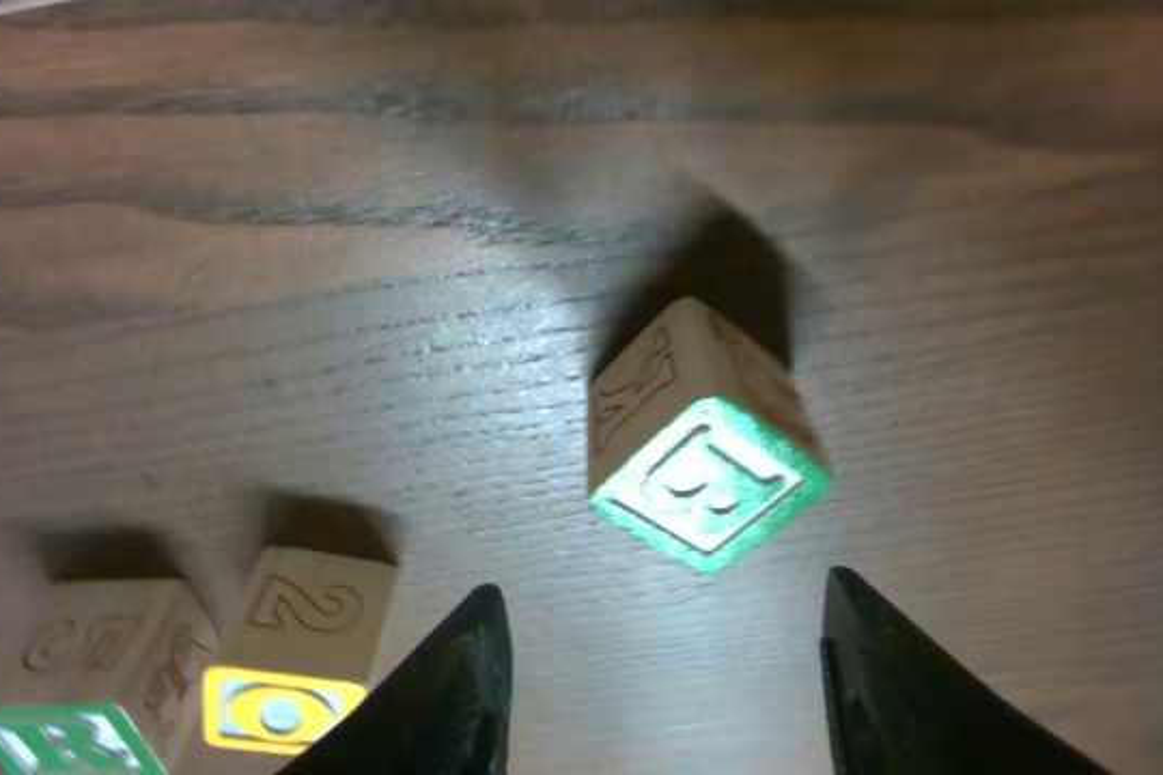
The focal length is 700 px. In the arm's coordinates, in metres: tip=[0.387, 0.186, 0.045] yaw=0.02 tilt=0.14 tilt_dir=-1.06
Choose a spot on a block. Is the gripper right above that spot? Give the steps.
Block: pixel (707, 455)
Where the gripper would land: (640, 527)
Error right in the picture ≈ 0.010 m
Error up in the picture ≈ 0.015 m
Picture right, in the arm's axes = (cos(yaw), sin(yaw)) = (cos(0.02), sin(0.02)) = (1.000, 0.020)
Picture up, in the arm's axes = (-sin(yaw), cos(yaw)) = (-0.020, 1.000)
Move = error right × picture right + error up × picture up = 0.010 × (1.000, 0.020) + 0.015 × (-0.020, 1.000) = (0.010, 0.015) m
Goal = tip + move = (0.387, 0.186) + (0.010, 0.015) = (0.397, 0.201) m
Length of the move = √(0.010² + 0.015²) = 0.018 m
Lined up (within 0.02 m)? 0.018 < 0.02, so yes
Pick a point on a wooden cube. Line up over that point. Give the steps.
Wooden cube: pixel (89, 711)
Where the gripper would land: (640, 527)
Error right in the picture ≈ -0.108 m
Error up in the picture ≈ -0.047 m
Picture right, in the arm's axes = (cos(yaw), sin(yaw)) = (cos(0.02), sin(0.02)) = (1.000, 0.020)
Picture up, in the arm's axes = (-sin(yaw), cos(yaw)) = (-0.020, 1.000)
Move = error right × picture right + error up × picture up = -0.108 × (1.000, 0.020) + (-0.047) × (-0.020, 1.000) = (-0.107, -0.049) m
Goal = tip + move = (0.387, 0.186) + (-0.107, -0.049) = (0.280, 0.137) m
Length of the move = √((-0.107)² + (-0.049)²) = 0.118 m
Lined up to begin with (within 0.02 m)? 0.118 ≥ 0.02, so no
